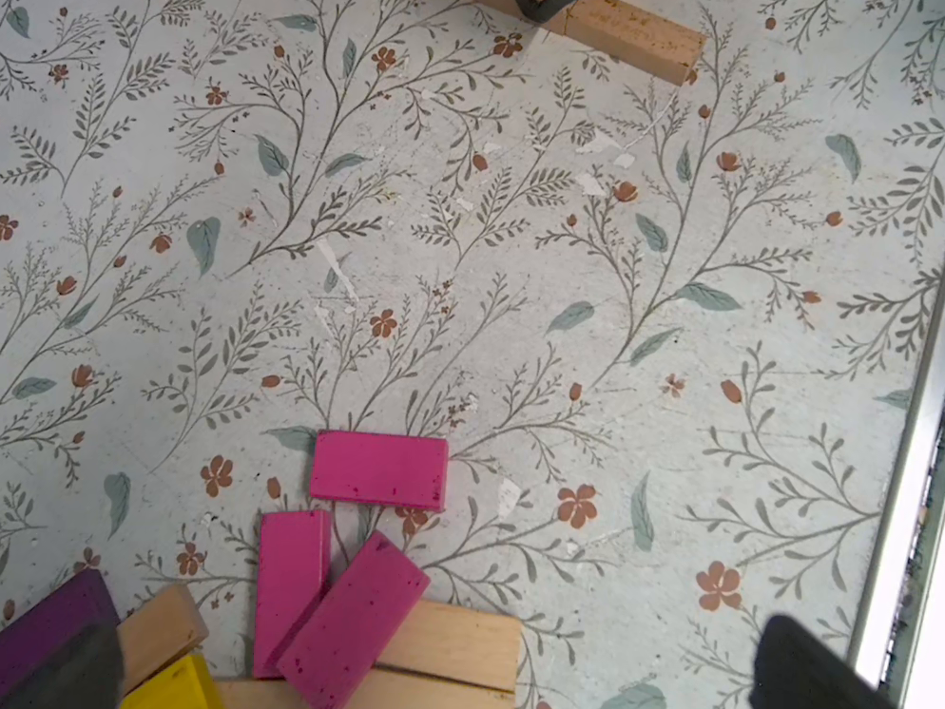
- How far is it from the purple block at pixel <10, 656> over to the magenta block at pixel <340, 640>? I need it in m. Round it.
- 0.15 m
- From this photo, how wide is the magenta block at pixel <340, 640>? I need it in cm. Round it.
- 3 cm
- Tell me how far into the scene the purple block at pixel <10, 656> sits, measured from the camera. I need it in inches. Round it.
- 11 in
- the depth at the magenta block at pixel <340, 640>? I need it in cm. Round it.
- 25 cm
